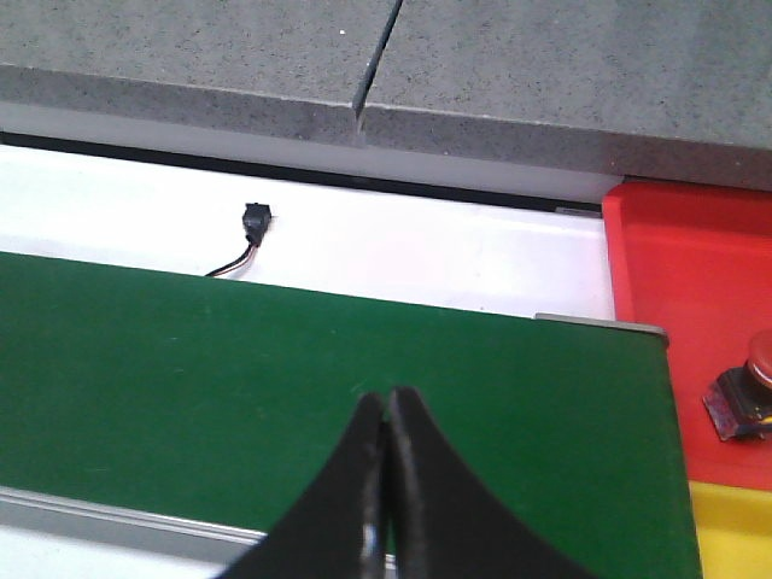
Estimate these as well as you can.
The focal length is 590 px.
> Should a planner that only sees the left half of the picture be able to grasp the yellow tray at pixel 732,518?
no
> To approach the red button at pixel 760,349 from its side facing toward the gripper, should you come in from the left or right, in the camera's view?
left
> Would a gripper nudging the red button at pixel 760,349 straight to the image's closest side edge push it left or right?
right
